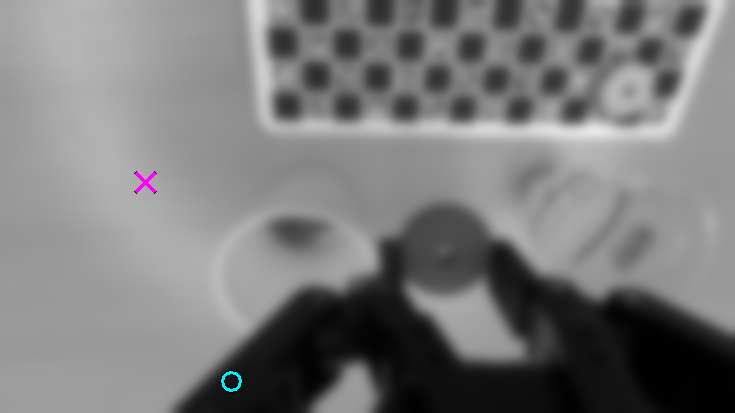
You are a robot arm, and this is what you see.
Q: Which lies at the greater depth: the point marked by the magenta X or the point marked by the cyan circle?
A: the point marked by the magenta X
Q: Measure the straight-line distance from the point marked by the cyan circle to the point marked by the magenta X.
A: 0.266 m
